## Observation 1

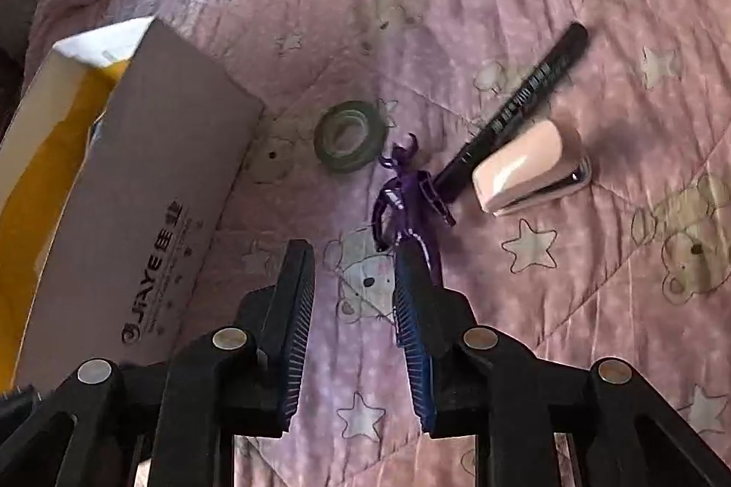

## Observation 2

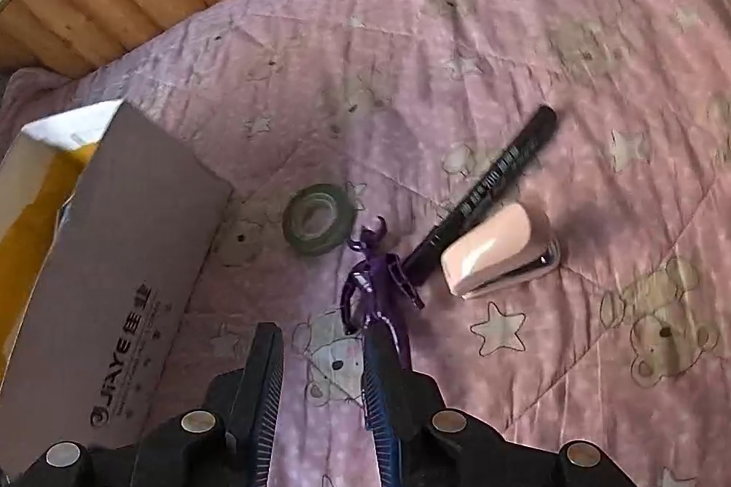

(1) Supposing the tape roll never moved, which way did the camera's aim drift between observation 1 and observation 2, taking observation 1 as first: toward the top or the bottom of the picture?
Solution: the top
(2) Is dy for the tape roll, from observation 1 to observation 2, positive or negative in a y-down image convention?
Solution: positive
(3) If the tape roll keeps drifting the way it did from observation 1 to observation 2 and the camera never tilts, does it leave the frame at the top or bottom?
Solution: bottom
